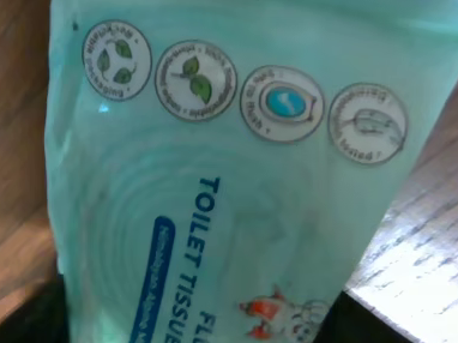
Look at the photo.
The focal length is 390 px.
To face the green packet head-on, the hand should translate 0.02 m to the right and 0.06 m up.
